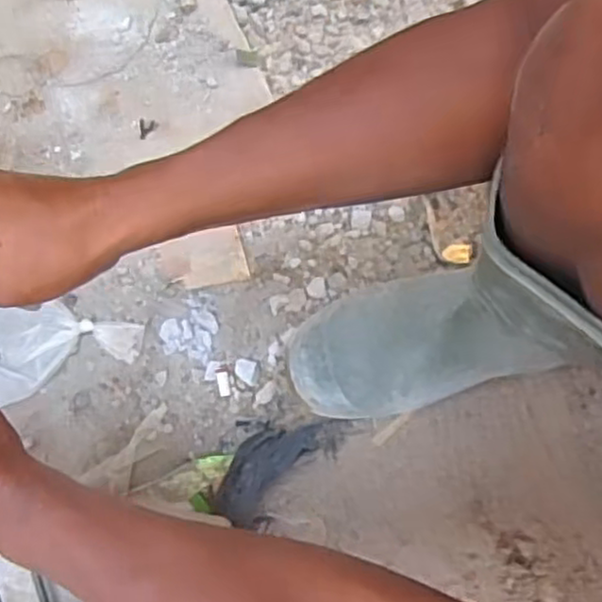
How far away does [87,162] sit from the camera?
643 mm

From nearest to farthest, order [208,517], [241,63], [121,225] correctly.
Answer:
[121,225] → [208,517] → [241,63]

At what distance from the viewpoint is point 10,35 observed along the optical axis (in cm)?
65.7

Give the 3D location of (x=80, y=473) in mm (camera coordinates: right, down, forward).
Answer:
(-192, 149, 579)

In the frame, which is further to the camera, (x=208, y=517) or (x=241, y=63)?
(x=241, y=63)

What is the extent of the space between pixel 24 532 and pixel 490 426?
389 mm

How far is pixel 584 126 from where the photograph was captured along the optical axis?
0.183m

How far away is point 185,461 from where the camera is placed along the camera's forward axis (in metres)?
0.584

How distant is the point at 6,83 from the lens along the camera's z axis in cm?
65.1

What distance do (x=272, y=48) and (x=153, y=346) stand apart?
0.318 metres

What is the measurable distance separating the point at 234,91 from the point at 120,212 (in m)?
0.371

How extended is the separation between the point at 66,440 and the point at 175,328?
0.454 ft

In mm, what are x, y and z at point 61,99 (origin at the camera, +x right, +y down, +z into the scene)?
(-239, -201, 653)

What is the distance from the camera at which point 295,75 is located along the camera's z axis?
0.682m

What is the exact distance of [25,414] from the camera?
1.949ft

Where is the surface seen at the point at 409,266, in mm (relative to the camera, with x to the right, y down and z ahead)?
(91, -31, 640)

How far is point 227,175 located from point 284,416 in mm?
305

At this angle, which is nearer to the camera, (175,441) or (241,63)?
(175,441)

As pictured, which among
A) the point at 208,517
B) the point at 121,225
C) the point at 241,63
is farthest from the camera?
the point at 241,63

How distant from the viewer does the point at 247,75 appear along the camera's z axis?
669 millimetres

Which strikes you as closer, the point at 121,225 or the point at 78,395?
the point at 121,225

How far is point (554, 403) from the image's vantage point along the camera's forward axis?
61.4 cm

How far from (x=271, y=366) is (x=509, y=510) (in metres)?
0.216
